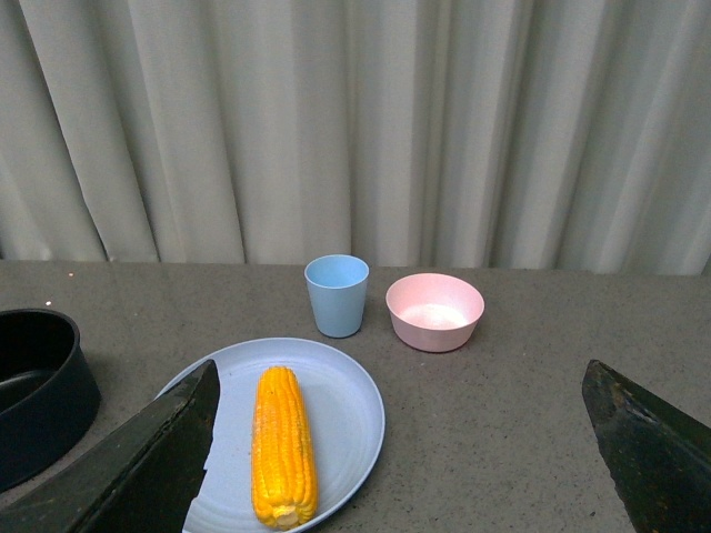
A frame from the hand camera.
Q1. I want to know how far the surface at 207,475 is from the camera. Use cm. Just the number.
A1. 38.5

Q2. I'd like the distance from the camera to the surface at 242,334. Use cm. Just the number.
A2. 56.4

Q3. Less than 40cm from the camera: is that where the surface at 158,57 is? Reply YES or NO.
A3. NO.

Q4. Tell me how far into the scene the surface at 644,421 sits, measured from the camera. Use cm. Just the number.
A4. 8.0

Q5. Taking depth into account, what's the distance between the surface at 207,475 and the surface at 242,334? Use cm. Just the number.
A5. 20.5

